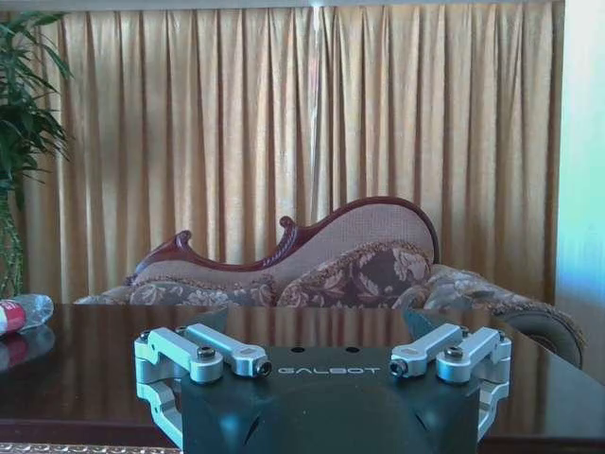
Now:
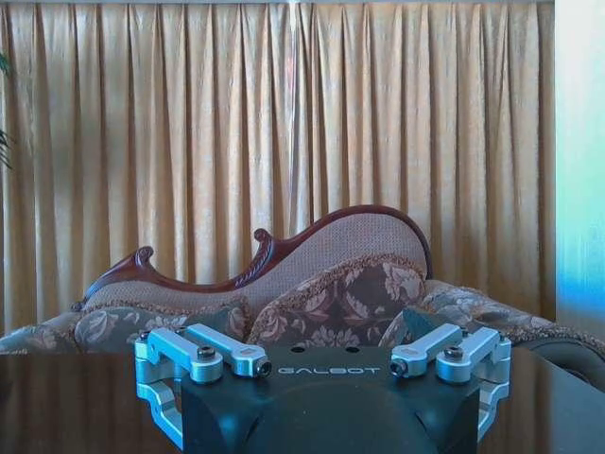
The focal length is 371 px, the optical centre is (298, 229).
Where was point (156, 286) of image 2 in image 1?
[194, 265]
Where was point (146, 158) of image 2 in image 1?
[182, 151]
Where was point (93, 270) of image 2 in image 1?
[135, 250]
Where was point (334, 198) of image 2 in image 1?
[352, 188]
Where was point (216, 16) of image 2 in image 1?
[245, 20]
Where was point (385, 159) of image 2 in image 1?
[400, 153]
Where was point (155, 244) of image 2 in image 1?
[191, 228]
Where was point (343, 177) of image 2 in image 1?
[361, 169]
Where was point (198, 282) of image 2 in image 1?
[228, 262]
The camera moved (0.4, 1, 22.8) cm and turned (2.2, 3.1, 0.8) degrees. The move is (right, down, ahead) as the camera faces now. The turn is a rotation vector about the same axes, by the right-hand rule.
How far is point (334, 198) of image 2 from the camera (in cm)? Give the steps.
Same point in image 1: (352, 188)
Lens distortion: small
Without the rotation = (352, 188) rotated by (-2.2, -3.1, -0.8) degrees = (331, 202)
Shift in y = 202 - 198 = 4 px, too small to triangulate
Depth ≈ 233.0 cm
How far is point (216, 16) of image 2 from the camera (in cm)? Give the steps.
Same point in image 1: (245, 20)
Lens distortion: small
Without the rotation = (245, 20) rotated by (-2.2, -3.1, -0.8) degrees = (223, 37)
Shift in y = 37 - 16 = 21 px
Pixels from centre = 37 - 229 = -192 px
Depth = (focal length × move down - pixels from centre × move ahead) / shift = (371 × 1 - (-192) × 22.8) / 21 = (371 - (-4377.6)) / 21 = 4748.6 / 21 = 226.1 cm
